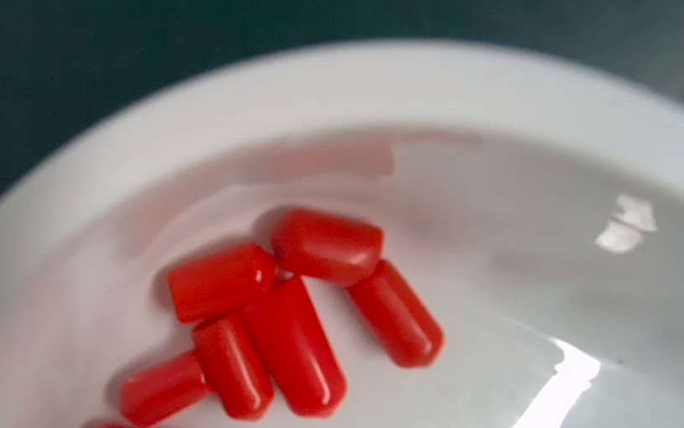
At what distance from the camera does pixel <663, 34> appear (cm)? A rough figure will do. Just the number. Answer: 12
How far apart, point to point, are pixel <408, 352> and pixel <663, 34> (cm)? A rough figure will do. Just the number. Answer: 7
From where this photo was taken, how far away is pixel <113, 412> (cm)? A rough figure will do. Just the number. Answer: 10
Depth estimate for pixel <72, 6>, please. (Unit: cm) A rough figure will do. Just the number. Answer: 10
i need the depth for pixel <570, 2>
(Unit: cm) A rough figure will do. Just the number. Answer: 12
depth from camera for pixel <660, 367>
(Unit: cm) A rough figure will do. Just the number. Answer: 12
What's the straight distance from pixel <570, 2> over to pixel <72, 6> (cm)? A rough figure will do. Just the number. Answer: 9
